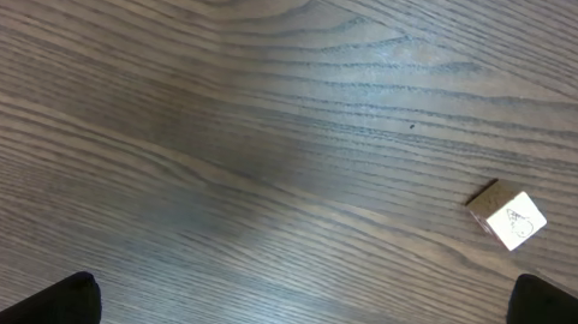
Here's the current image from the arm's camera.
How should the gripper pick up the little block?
Close the fingers gently on two opposite sides of the block and lift it straight up.

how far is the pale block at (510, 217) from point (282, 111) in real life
16.2 cm

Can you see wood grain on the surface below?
Yes, wavy grain lines

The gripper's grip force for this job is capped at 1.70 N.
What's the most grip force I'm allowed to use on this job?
1.70 N

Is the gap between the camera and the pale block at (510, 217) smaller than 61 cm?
yep

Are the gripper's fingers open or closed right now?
Open, spread wide apart

